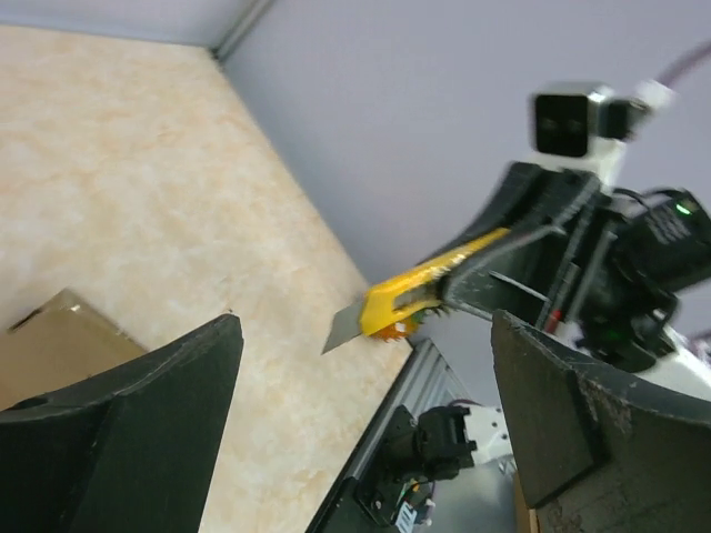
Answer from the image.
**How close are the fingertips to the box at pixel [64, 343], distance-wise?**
13.1 inches

